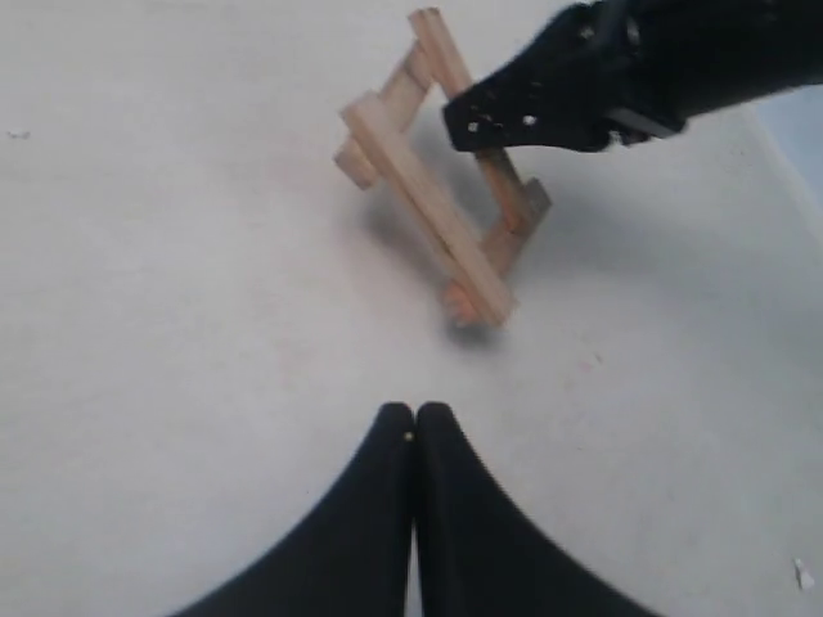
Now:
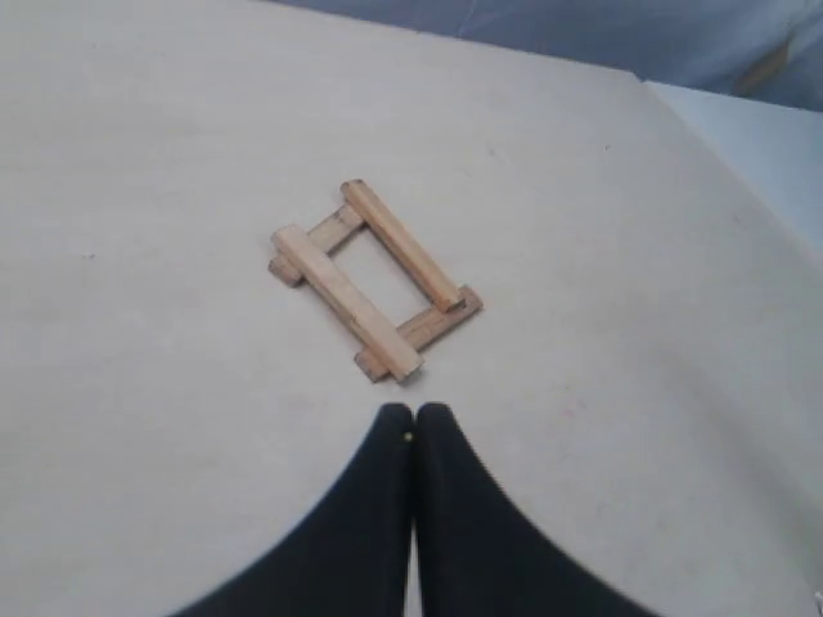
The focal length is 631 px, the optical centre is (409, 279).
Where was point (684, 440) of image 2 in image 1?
[687, 406]
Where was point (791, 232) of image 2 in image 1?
[785, 176]
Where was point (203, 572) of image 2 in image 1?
[178, 589]
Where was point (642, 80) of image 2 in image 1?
out of view
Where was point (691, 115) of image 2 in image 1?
hidden
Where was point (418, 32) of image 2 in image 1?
out of view
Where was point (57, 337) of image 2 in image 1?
out of view
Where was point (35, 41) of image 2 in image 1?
out of view
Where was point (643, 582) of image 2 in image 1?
[648, 570]
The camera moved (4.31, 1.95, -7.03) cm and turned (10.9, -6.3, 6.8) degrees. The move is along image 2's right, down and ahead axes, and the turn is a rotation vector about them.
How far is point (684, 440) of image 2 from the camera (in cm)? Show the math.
Match in image 1: (687, 406)
Lens distortion: small
Without the rotation = (687, 406) rotated by (-10.9, 6.3, -6.8) degrees = (816, 506)
Disparity in x = 816 − 684 = 132 px
Pixels from centre = 816 − 409 = 407 px
Depth = (focal length × move right − pixels from centre × move ahead) ÷ disparity = (631 × 4.31 − 407 × (-7.03)) ÷ 132 = (2719.61 − (-2861.21)) ÷ 132 = 5580.82 ÷ 132 = 42.3 cm
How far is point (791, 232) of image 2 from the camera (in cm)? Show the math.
Match in image 1: (785, 176)
Lens distortion: small
Without the rotation = (785, 176) rotated by (-10.9, 6.3, -6.8) degrees = (868, 243)
Disparity in x = 868 − 791 = 77 px
Pixels from centre = 868 − 409 = 459 px
Depth = (focal length × move right − pixels from centre × move ahead) ÷ disparity = (631 × 4.31 − 459 × (-7.03)) ÷ 77 = (2719.61 − (-3226.77)) ÷ 77 = 5946.38 ÷ 77 = 77.2 cm
